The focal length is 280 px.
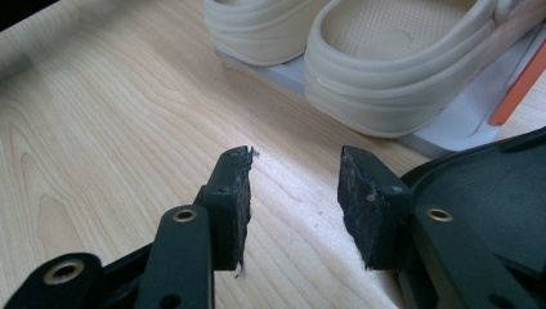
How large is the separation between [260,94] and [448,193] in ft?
0.49

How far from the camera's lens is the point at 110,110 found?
25.0cm

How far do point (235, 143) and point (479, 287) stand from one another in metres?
0.17

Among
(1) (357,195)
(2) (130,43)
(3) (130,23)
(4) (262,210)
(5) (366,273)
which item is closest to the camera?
(1) (357,195)

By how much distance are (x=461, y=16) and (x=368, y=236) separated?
173 mm

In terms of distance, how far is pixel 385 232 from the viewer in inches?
2.98

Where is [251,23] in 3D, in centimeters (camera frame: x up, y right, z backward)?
(9.0, -1.4, -19.3)

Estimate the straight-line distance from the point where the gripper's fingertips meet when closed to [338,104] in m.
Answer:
0.06

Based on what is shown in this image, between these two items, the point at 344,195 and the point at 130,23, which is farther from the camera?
the point at 130,23

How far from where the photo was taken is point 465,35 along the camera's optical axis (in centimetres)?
13.7

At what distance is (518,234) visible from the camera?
0.380ft

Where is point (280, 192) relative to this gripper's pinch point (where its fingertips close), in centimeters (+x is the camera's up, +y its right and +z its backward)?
(-1.8, -0.4, -6.4)

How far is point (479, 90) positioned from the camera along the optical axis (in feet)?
0.58

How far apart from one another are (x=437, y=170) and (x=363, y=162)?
72mm

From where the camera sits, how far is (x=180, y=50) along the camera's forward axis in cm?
27.9

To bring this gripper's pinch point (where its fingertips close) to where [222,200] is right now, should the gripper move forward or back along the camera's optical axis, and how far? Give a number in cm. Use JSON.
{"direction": "back", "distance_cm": 3.8}

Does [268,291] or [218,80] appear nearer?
[268,291]

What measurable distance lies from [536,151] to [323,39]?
0.12 m

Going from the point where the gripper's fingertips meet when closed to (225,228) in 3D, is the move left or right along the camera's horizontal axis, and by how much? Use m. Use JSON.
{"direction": "left", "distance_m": 0.021}

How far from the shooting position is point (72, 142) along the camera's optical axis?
23.7 cm

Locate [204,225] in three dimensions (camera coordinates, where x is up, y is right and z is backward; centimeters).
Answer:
(-1.7, -1.6, -6.7)

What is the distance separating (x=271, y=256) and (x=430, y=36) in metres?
0.16

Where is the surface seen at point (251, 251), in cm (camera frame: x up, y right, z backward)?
(-5.6, -1.2, -16.0)

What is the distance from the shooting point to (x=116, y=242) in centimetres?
17.8

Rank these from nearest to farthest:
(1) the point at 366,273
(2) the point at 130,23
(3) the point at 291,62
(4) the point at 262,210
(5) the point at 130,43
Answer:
(1) the point at 366,273 < (4) the point at 262,210 < (3) the point at 291,62 < (5) the point at 130,43 < (2) the point at 130,23

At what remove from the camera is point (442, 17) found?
178 mm

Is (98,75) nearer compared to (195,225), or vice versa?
(195,225)
